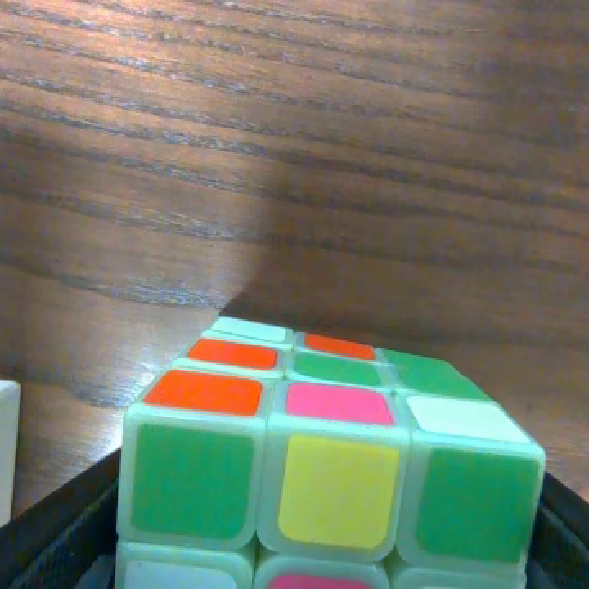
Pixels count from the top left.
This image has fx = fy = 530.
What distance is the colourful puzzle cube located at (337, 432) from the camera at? The colourful puzzle cube located at (337, 432) sits 0.068 metres from the camera.
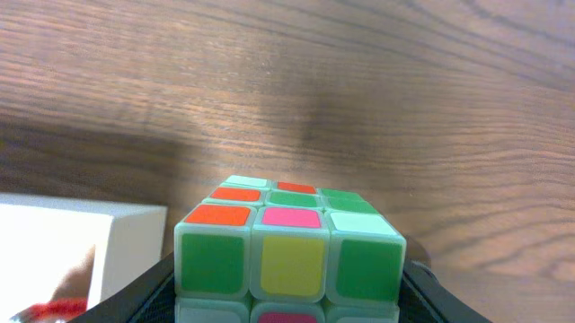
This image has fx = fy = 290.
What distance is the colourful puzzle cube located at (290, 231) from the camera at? The colourful puzzle cube located at (290, 231) sits 0.068 metres from the camera.
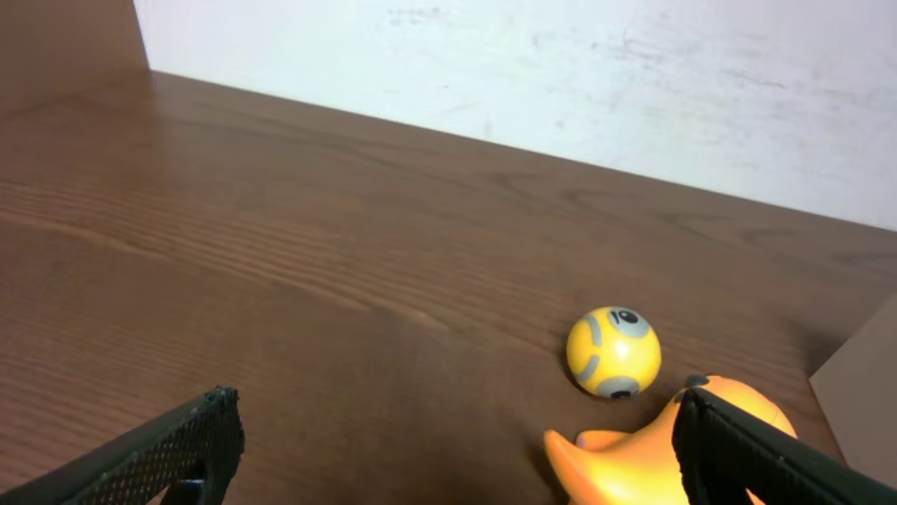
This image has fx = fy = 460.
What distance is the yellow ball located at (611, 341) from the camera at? The yellow ball located at (611, 341) sits 0.273 metres from the camera.
